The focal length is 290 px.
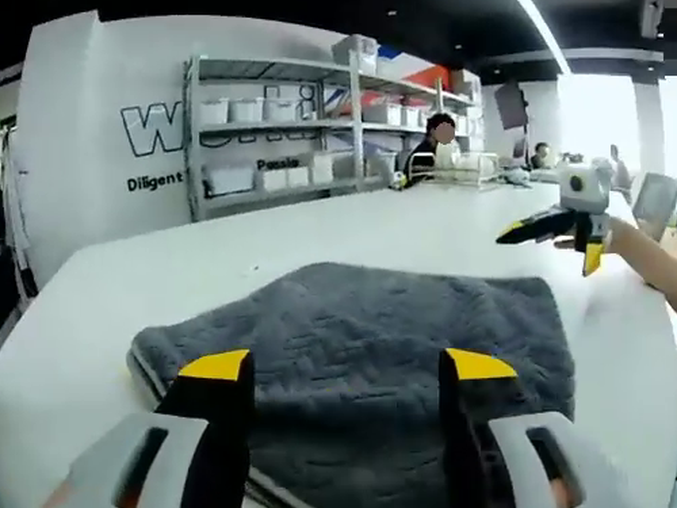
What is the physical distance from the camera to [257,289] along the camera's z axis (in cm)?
40.1

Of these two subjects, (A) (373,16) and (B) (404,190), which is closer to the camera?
(B) (404,190)

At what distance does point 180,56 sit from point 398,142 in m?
3.014

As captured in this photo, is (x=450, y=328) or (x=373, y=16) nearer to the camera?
(x=450, y=328)

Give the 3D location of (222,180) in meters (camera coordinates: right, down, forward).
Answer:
(-0.968, -0.592, 2.196)

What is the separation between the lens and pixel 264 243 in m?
0.632

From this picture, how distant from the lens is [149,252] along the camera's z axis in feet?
1.986

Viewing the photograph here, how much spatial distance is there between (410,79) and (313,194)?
103.38 inches

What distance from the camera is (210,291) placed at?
1.297 feet

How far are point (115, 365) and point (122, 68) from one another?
2.753 meters

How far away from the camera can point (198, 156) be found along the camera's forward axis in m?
1.764

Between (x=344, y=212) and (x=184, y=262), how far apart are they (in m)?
0.533

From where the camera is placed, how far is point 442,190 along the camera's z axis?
1.317 metres

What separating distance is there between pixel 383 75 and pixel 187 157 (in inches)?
88.35

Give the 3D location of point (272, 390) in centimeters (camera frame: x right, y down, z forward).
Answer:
(-4.7, 9.9, 18.6)

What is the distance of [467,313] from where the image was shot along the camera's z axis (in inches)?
10.86

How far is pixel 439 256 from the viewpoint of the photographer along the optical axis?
1.546ft

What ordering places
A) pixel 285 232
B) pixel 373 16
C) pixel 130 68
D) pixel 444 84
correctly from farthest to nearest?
pixel 444 84 > pixel 373 16 > pixel 130 68 > pixel 285 232

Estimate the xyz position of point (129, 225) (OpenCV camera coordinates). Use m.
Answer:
(-1.840, -0.204, 2.023)

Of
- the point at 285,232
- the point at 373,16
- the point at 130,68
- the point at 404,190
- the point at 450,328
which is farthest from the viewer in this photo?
the point at 373,16

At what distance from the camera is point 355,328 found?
0.907ft

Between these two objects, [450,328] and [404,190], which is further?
[404,190]

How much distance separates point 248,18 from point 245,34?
225 millimetres
